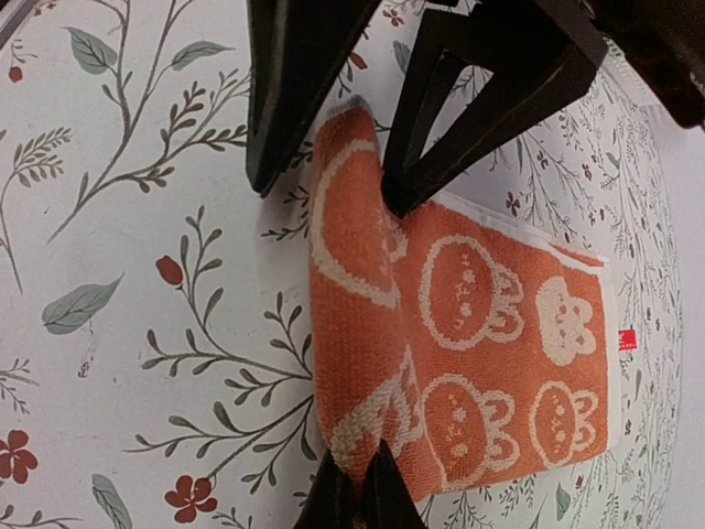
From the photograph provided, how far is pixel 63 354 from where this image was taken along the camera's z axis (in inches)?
3.58

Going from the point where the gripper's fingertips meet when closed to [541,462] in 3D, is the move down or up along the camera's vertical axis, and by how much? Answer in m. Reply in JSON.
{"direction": "down", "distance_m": 0.053}

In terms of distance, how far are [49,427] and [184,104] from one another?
12.3 cm

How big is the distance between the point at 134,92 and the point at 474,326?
170mm

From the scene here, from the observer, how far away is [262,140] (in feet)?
0.289

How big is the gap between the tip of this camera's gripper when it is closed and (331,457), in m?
0.017

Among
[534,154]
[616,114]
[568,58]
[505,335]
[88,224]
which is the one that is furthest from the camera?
[616,114]

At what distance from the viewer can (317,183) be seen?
109 mm

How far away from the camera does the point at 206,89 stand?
0.129 meters

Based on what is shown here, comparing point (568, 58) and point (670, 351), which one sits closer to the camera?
point (568, 58)

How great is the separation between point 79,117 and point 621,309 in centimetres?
38.4

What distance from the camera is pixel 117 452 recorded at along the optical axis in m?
0.093

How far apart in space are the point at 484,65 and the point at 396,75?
0.091 m

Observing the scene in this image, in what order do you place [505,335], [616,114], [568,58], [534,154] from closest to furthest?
[568,58], [505,335], [534,154], [616,114]

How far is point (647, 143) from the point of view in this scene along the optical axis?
0.436 meters

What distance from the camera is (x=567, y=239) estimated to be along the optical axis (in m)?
0.235

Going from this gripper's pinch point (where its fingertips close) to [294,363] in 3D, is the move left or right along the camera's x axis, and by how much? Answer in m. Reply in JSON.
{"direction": "left", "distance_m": 0.022}

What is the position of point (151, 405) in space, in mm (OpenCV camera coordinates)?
(-65, 46, 102)

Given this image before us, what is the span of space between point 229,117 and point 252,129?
44 mm

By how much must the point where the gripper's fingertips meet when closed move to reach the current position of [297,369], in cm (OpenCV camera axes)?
(-2.1, -1.4, 3.5)

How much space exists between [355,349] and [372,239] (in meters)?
0.030

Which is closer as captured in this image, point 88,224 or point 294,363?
point 88,224

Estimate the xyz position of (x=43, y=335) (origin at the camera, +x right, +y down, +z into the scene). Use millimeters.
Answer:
(-98, 23, 88)

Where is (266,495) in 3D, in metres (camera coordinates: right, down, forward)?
(-0.031, 0.083, 0.113)

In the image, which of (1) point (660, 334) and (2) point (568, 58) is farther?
(1) point (660, 334)

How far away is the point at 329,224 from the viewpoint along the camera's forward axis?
9.7 centimetres

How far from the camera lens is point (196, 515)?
0.329 feet
